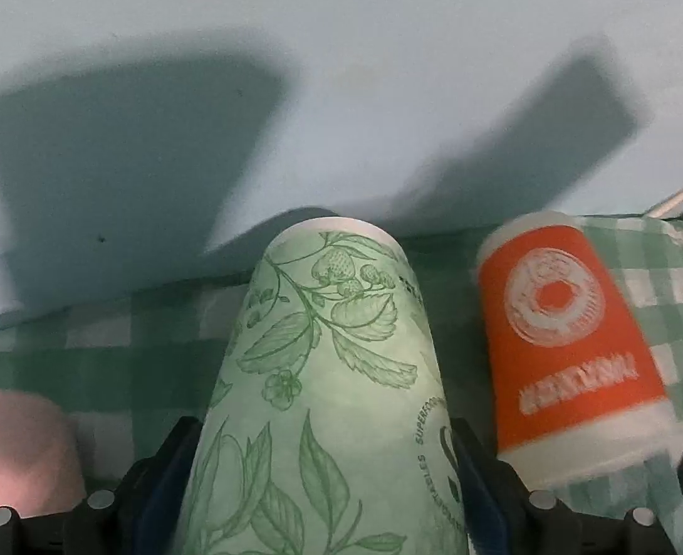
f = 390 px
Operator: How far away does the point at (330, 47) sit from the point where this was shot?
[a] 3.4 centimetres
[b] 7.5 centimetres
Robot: [b] 7.5 centimetres
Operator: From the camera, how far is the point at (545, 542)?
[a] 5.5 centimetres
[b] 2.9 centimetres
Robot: [a] 5.5 centimetres
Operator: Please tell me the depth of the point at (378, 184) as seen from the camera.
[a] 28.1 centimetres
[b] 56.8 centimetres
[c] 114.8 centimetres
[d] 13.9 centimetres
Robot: [d] 13.9 centimetres
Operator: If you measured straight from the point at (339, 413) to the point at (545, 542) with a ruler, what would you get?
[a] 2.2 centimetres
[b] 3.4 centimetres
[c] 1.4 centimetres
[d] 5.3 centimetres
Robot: [d] 5.3 centimetres
